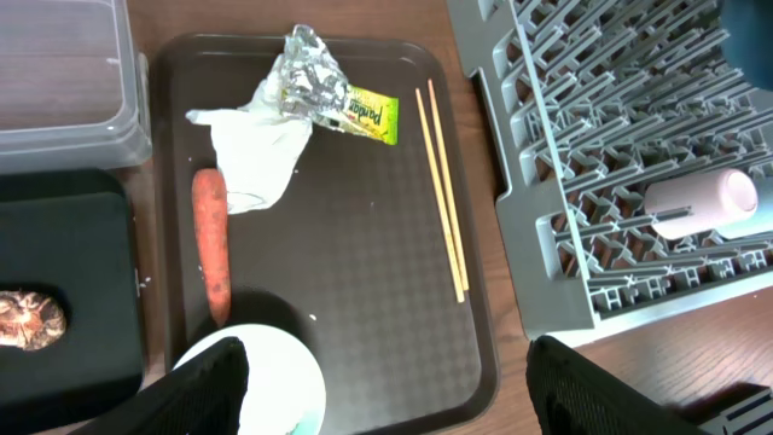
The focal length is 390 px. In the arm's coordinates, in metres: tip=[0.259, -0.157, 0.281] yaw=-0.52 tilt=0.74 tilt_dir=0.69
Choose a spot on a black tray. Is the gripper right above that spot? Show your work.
Black tray: at (339, 260)
Spot straight below the gripper: (292, 322)
Gap right in the picture ≈ 0.042 m
Gap up in the picture ≈ 0.058 m
Picture right, in the arm's axes = (cos(yaw), sin(yaw)) = (cos(-0.52), sin(-0.52)) = (0.868, -0.497)
Picture up, in the arm's axes = (-sin(yaw), cos(yaw)) = (0.497, 0.868)
Move = gap right × picture right + gap up × picture up = 0.042 × (0.868, -0.497) + 0.058 × (0.497, 0.868) = (0.065, 0.029) m
New position = tip + move = (0.259, -0.157) + (0.065, 0.029) = (0.324, -0.128) m
Length of the move = √(0.065² + 0.029²) = 0.071 m
Lined up (within 0.02 m)? 0.071 ≥ 0.02, so no
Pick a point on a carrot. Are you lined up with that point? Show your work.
Carrot: at (210, 207)
Spot straight below the gripper: (292, 322)
Gap right in the picture ≈ -0.077 m
Gap up in the picture ≈ 0.096 m
Picture right, in the arm's axes = (cos(yaw), sin(yaw)) = (cos(-0.52), sin(-0.52)) = (0.868, -0.497)
Picture up, in the arm's axes = (-sin(yaw), cos(yaw)) = (0.497, 0.868)
Move = gap right × picture right + gap up × picture up = -0.077 × (0.868, -0.497) + 0.096 × (0.497, 0.868) = (-0.019, 0.122) m
New position = tip + move = (0.259, -0.157) + (-0.019, 0.122) = (0.240, -0.035) m
Length of the move = √((-0.019)² + 0.122²) = 0.123 m
Lined up (within 0.02 m)? 0.123 ≥ 0.02, so no
